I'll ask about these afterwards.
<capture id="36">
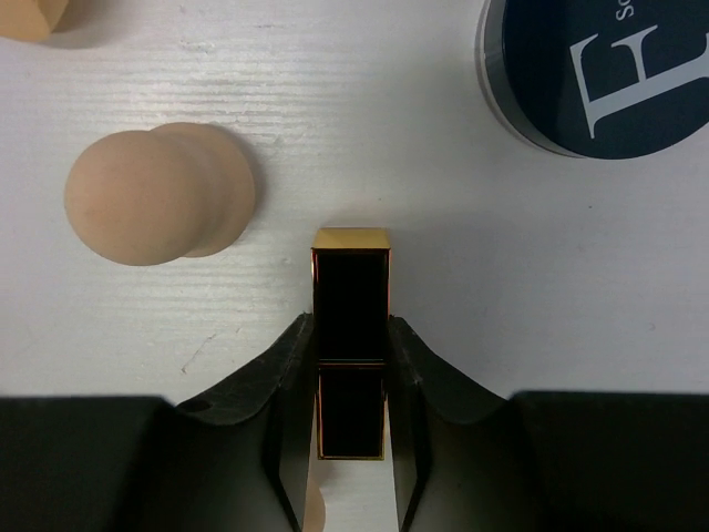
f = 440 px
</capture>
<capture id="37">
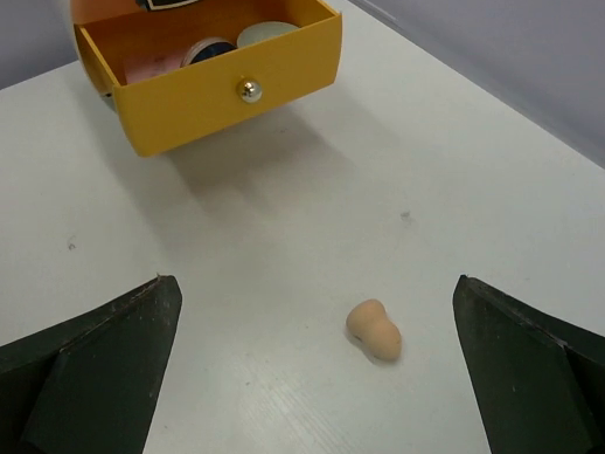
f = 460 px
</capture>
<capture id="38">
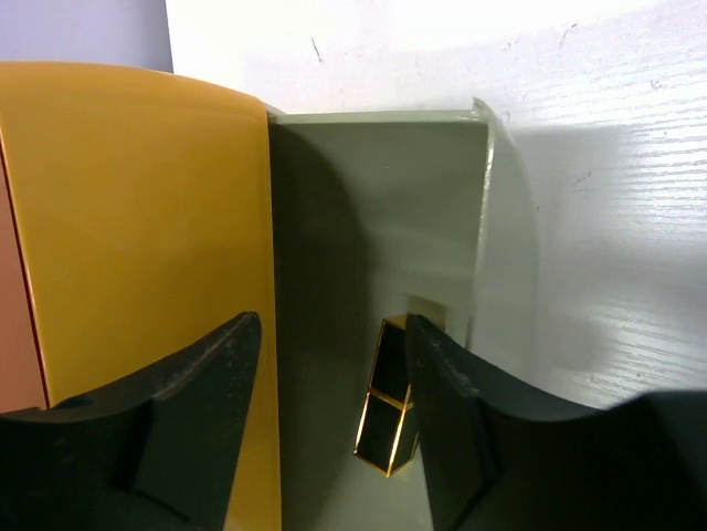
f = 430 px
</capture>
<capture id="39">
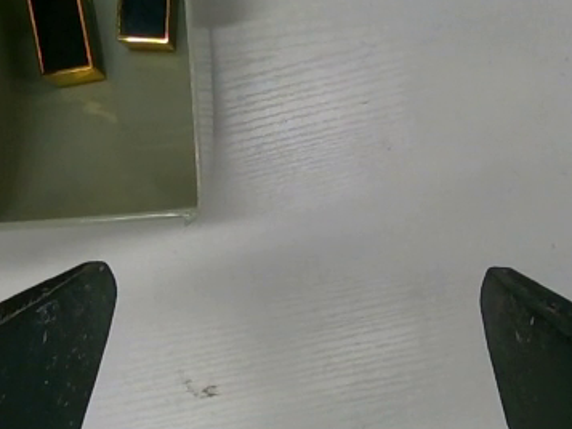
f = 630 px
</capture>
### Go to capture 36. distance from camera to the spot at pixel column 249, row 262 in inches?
It's roughly 5.8 in from the lens.

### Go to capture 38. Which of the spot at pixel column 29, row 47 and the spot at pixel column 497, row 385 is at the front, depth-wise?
Looks like the spot at pixel column 497, row 385.

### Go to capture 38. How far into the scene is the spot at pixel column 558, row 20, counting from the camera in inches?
Depth: 6.6 in.

